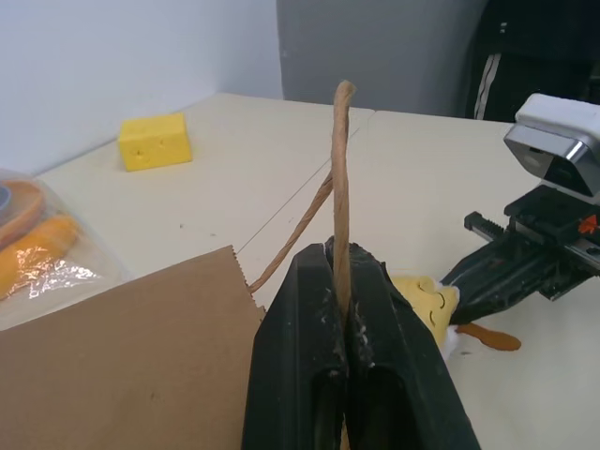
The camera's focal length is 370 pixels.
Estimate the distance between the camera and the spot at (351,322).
It's roughly 6.4 cm from the lens.
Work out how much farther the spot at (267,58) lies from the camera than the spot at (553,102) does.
It's 74.9 cm farther away.
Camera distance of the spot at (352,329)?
6.2 cm from the camera.
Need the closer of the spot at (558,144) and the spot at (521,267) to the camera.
Going with the spot at (558,144).
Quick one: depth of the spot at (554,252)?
The spot at (554,252) sits about 20.2 cm away.
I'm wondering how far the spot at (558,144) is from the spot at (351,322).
15.9 cm or so.
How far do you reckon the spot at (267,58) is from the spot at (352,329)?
Approximately 96.8 cm.
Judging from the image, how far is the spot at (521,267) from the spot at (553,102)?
Straight line: 8.8 cm.
